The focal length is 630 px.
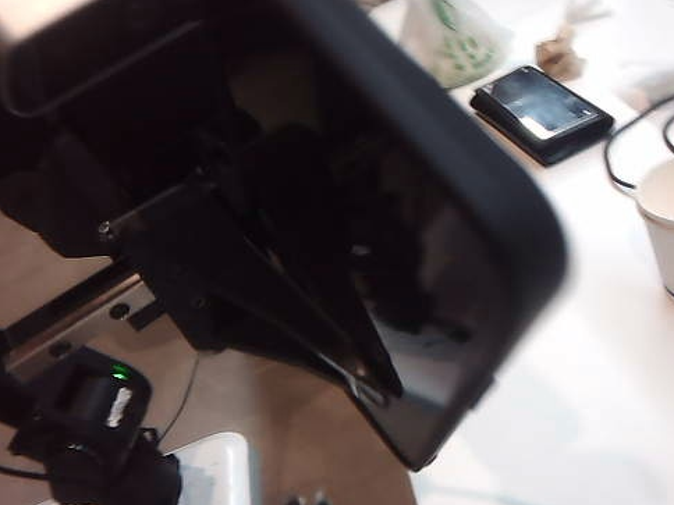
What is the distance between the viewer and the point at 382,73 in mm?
83

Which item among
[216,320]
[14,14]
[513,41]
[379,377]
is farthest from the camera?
[513,41]

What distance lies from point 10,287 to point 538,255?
2.877 meters

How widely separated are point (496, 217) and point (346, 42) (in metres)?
0.032

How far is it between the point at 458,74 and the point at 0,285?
2.433 meters

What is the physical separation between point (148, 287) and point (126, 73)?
0.067 meters

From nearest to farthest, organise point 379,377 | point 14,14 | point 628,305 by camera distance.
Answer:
point 14,14, point 379,377, point 628,305

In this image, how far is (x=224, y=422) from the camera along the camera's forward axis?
1.584 m

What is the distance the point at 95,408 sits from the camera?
42.4 cm

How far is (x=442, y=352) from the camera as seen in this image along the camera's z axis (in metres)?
0.116

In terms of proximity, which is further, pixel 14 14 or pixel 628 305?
pixel 628 305

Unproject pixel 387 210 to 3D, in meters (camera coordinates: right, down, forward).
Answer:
(0.008, -0.007, 0.101)

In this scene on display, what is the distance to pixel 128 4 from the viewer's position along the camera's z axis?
0.146 m

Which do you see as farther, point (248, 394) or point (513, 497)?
point (248, 394)

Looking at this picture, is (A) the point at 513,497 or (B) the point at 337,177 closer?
(B) the point at 337,177

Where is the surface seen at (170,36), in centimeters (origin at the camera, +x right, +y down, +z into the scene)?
(-4.1, -5.4, 16.1)

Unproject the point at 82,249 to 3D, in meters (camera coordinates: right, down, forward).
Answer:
(-0.611, -0.006, 1.559)

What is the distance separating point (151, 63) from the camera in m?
0.166

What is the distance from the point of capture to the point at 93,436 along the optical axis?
41.4 cm

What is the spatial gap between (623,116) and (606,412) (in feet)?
1.161

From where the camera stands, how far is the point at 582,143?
0.623 meters

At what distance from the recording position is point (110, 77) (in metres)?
0.162
